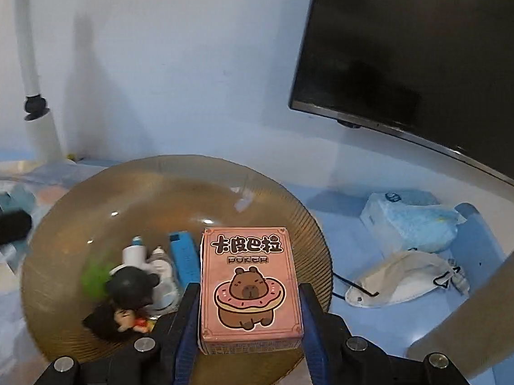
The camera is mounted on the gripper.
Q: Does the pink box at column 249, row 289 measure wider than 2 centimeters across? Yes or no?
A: Yes.
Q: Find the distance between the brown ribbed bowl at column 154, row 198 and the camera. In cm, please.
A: Approx. 31.3 centimeters.
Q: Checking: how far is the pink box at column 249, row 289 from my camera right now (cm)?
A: Approx. 11.3 centimeters.
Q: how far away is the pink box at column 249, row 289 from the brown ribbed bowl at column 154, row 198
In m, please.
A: Approx. 0.234 meters.
